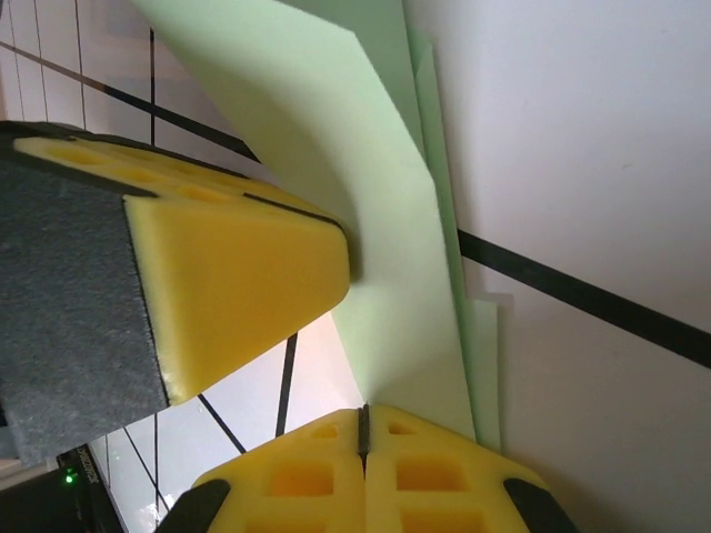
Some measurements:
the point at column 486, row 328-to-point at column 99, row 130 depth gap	14.4 cm
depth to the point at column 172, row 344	6.7 cm
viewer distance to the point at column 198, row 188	8.1 cm
